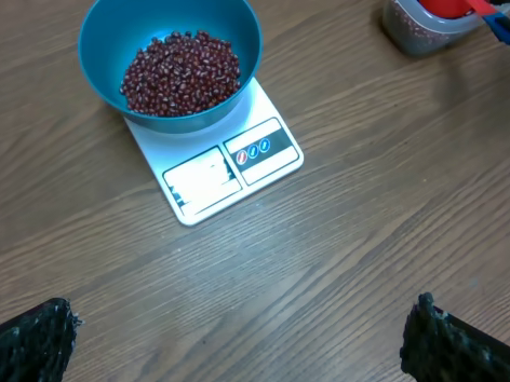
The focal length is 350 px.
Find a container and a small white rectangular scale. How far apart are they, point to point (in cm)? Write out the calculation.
Container: at (420, 31), depth ≈ 39.9 cm
Small white rectangular scale: at (214, 163), depth ≈ 37.4 cm
Difference in the image plane ≈ 28.0 cm
Depth difference = 39.9 − 37.4 = 2.5 cm
Total distance = √(difference in the image plane² + depth difference²) = √(28.0² + 2.5²) = 28.1 cm
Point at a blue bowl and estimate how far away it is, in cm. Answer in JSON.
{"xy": [122, 22], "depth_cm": 35.7}
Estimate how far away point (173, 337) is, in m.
0.34
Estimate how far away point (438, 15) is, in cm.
40.1
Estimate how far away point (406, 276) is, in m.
0.37
